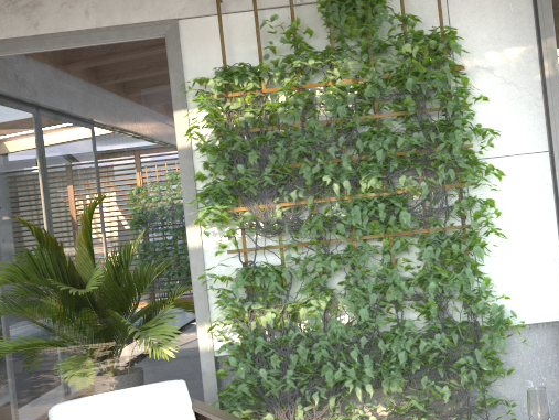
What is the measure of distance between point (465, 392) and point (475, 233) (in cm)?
89

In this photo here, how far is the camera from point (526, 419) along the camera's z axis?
5434mm

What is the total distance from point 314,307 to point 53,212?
63.4 inches

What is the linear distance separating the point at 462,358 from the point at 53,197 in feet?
8.07

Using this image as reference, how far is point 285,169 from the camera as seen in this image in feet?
17.4

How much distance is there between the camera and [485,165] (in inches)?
206

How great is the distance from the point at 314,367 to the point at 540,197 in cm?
156

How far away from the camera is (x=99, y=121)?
560cm

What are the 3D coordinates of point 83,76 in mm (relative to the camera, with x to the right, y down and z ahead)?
(-1111, -757, 5603)

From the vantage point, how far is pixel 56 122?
5.62 metres

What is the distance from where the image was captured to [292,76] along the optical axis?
17.4 feet

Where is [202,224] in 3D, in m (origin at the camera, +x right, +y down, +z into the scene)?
(-0.42, 0.08, 5.37)

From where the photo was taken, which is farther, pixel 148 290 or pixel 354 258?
pixel 148 290

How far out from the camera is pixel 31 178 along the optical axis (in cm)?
564

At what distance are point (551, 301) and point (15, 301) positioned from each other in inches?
119

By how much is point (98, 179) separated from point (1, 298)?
879 millimetres

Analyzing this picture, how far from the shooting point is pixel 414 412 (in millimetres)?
5282

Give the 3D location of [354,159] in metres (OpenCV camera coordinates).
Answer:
(0.41, -0.28, 5.30)

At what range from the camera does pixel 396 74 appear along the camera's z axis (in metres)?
5.20

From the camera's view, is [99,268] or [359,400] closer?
[359,400]
